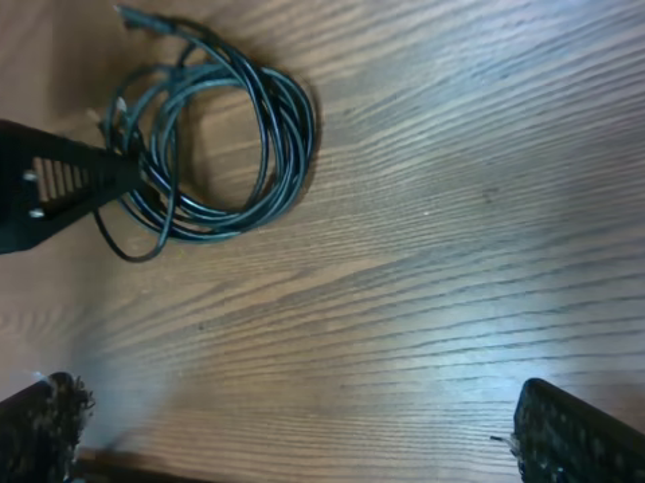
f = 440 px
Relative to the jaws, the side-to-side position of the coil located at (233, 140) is 2.0 in left.
